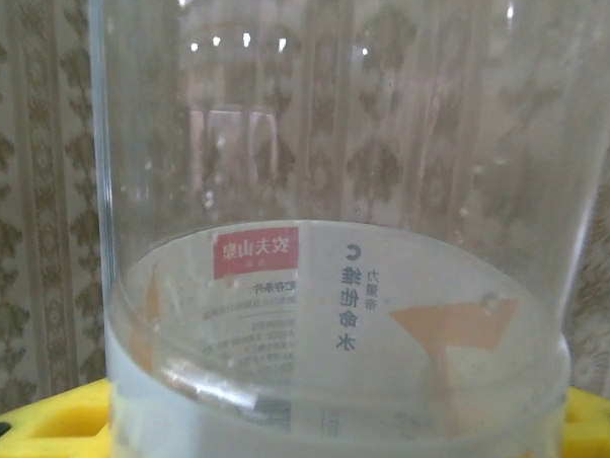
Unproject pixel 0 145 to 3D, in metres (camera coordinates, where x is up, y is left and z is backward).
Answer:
(0.124, 0.452, -0.574)

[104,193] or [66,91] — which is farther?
[104,193]

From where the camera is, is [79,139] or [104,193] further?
[104,193]

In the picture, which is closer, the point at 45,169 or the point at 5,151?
the point at 5,151

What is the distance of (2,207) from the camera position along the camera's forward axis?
591mm

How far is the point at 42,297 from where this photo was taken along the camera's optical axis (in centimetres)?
65.7

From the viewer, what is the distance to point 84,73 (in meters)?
0.65

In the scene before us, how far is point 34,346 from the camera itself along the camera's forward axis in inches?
26.06

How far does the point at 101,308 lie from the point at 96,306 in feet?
0.04

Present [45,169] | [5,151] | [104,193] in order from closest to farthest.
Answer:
1. [5,151]
2. [45,169]
3. [104,193]

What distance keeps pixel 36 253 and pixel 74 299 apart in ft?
0.35

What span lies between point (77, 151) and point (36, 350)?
1.133 ft

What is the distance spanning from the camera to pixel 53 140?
0.63m

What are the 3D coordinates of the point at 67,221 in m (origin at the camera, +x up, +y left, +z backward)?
(0.013, 0.407, -0.669)

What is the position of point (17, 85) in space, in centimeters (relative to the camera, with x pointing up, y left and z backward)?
(21.4, 42.9, -57.8)

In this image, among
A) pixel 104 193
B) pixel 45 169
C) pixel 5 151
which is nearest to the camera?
pixel 5 151

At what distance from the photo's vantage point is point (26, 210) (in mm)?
617

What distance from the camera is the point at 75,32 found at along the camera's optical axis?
0.63 m

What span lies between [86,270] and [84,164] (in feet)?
0.62

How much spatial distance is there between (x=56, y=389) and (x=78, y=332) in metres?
0.10

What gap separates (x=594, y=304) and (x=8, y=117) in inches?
29.90

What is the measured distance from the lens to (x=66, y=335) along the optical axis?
70.1 cm

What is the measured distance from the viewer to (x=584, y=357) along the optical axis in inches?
13.19
